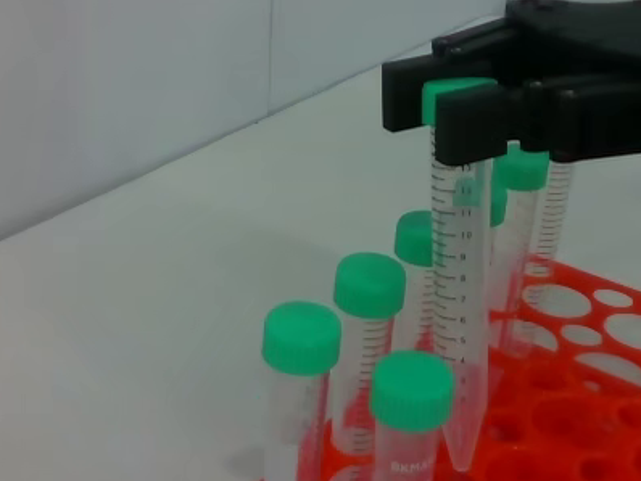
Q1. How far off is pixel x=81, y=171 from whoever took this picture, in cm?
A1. 55.4 centimetres

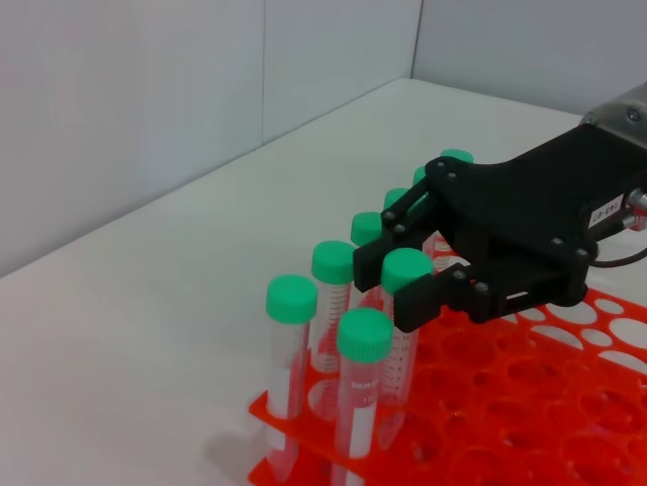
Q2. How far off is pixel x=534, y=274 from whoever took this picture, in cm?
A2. 23.5 centimetres

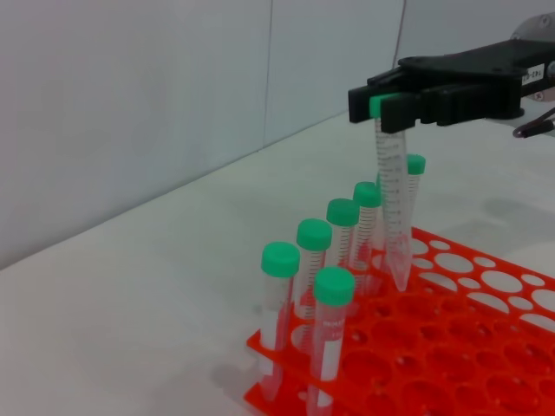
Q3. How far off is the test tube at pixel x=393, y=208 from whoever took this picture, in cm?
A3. 33.0 centimetres

